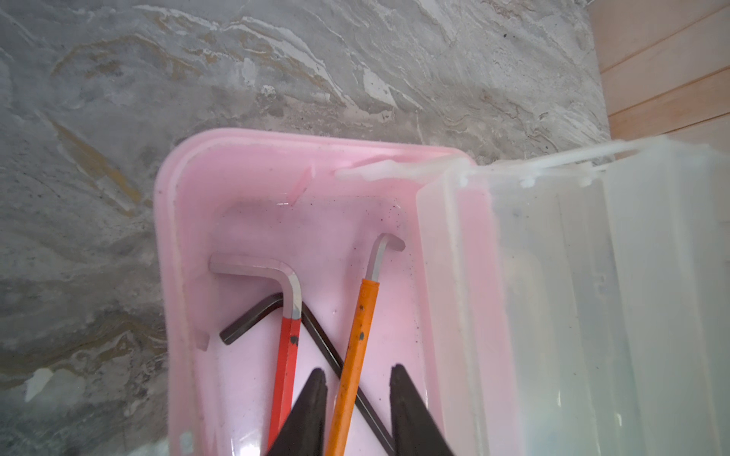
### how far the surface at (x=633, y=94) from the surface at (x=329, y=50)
Best guess: 0.527 m.

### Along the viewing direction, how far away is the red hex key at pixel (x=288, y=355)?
Maybe 0.140 m.

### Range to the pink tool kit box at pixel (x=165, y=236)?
The depth is 0.081 m.

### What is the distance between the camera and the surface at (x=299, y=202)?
The camera is 0.167 m from the surface at (x=299, y=202).

